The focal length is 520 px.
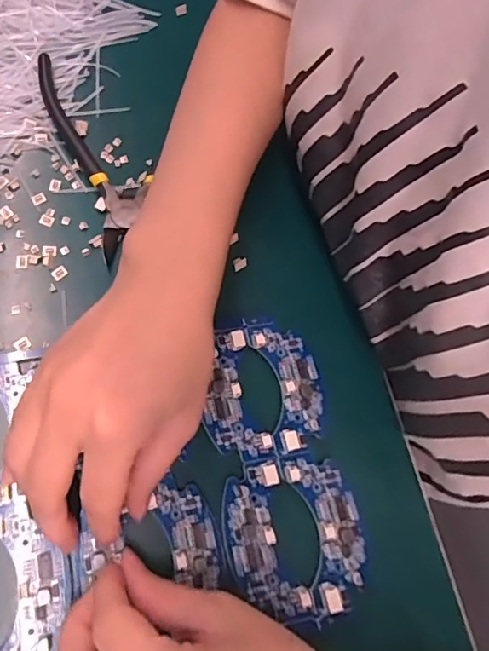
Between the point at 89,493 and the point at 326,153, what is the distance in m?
0.19

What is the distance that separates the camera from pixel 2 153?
0.28m

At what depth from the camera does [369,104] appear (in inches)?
8.53

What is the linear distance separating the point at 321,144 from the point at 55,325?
168mm

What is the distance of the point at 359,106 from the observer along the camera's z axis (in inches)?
9.00

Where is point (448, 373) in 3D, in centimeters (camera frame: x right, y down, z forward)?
(7.3, 1.4, 22.9)

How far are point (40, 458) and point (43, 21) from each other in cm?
28.4

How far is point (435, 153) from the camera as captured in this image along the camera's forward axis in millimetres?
209

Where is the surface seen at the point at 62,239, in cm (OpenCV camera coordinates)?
(-10.6, -5.0, 28.5)

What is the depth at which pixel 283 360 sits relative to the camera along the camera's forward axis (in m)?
0.30

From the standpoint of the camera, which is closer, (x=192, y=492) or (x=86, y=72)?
(x=192, y=492)

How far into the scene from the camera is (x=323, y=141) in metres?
0.26

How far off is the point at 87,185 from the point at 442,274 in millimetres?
194

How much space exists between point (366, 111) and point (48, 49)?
0.734 feet

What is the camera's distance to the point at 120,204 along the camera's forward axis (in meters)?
0.28

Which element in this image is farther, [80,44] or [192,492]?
[80,44]

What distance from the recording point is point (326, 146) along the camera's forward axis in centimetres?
26.2

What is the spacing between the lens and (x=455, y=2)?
0.18 m

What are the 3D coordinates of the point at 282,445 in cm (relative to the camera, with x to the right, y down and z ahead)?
(1.4, 5.5, 28.7)

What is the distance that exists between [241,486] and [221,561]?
0.03 metres

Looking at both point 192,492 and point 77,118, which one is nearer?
point 192,492
